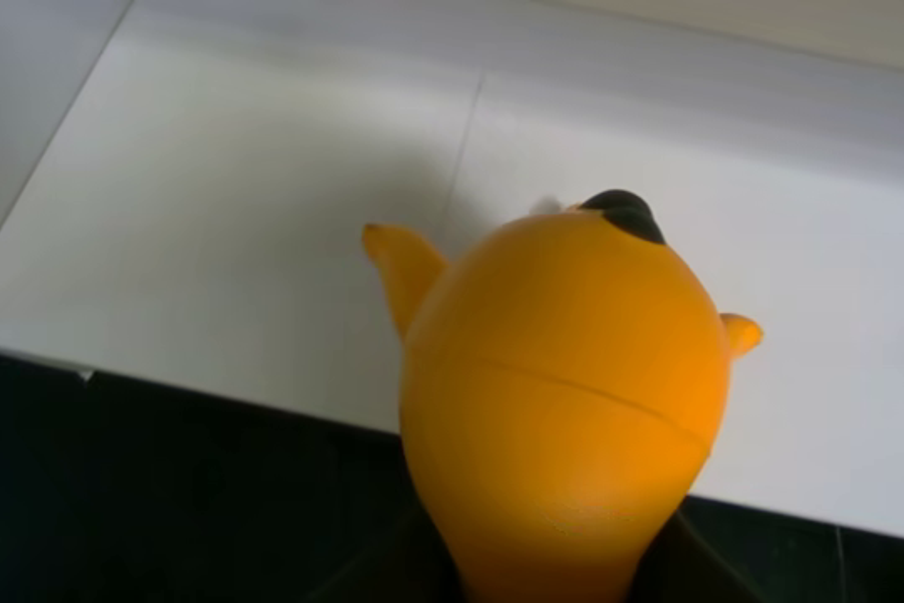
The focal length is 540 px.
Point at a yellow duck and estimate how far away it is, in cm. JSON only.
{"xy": [571, 345], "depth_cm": 6.7}
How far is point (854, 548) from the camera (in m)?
0.260
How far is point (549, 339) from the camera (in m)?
0.068
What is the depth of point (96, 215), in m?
0.202
